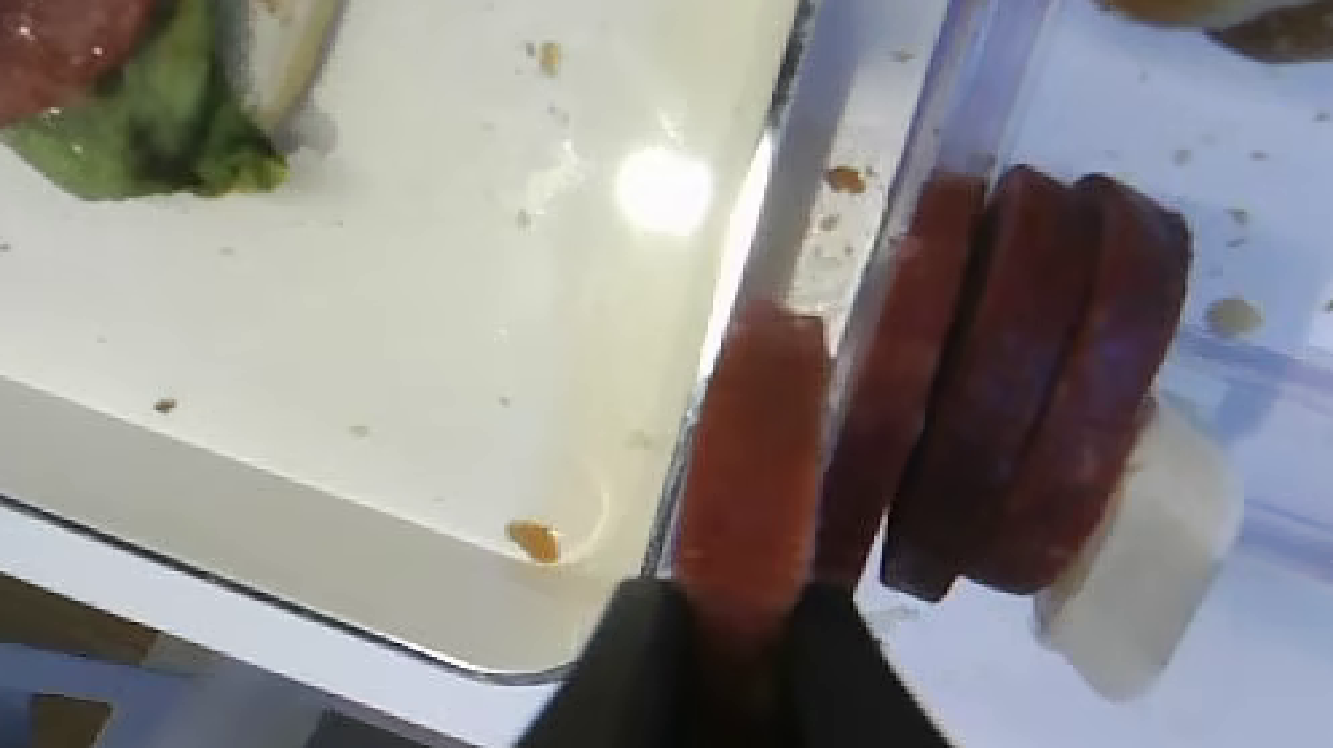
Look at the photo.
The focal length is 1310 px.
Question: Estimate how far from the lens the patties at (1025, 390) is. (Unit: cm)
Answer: The patties at (1025, 390) sits about 16.0 centimetres away.

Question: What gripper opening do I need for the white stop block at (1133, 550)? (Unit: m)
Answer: My estimate is 0.016 metres.

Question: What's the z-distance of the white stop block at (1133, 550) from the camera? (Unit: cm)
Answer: It's roughly 17.1 centimetres from the lens.

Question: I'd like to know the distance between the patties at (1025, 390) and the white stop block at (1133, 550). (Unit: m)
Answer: Approximately 0.029 metres.

